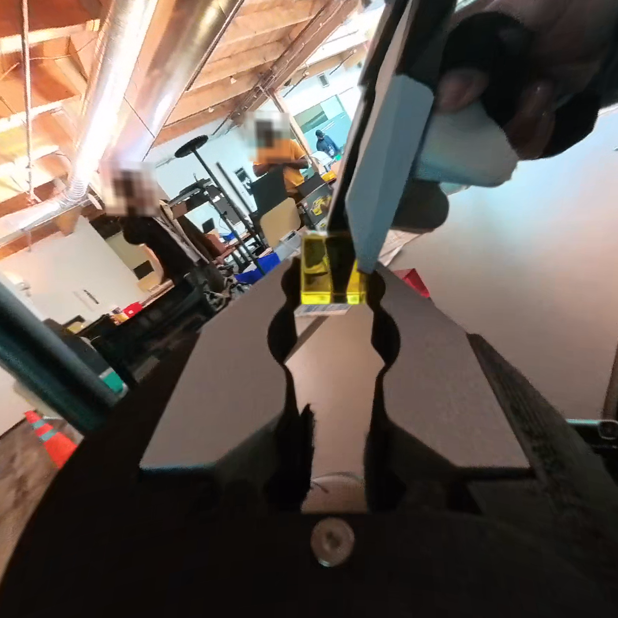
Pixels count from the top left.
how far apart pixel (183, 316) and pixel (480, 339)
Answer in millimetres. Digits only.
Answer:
1535
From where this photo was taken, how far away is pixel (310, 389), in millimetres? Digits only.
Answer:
631
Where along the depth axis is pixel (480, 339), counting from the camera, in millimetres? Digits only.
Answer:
90
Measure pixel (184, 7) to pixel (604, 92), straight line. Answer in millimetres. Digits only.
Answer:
4327
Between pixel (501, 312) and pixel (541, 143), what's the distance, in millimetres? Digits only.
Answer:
391
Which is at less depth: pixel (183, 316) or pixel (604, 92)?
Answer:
pixel (604, 92)
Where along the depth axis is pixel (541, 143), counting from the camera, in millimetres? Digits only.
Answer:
157
